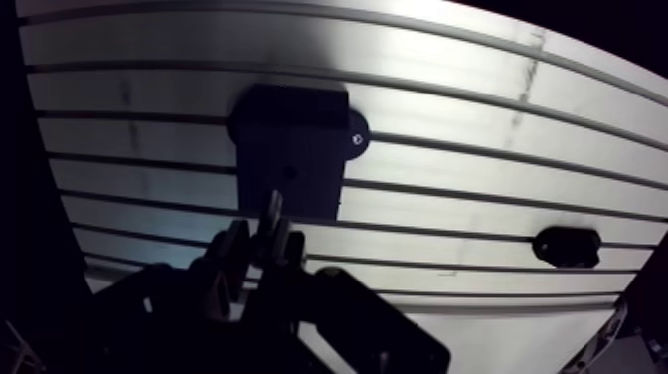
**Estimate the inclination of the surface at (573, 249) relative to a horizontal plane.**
57°.

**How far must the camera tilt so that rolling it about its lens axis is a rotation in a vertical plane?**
55°.

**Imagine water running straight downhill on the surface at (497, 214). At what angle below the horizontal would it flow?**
0°.

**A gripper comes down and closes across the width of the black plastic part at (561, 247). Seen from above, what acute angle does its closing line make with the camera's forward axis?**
1°.

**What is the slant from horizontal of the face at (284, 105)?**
89°.

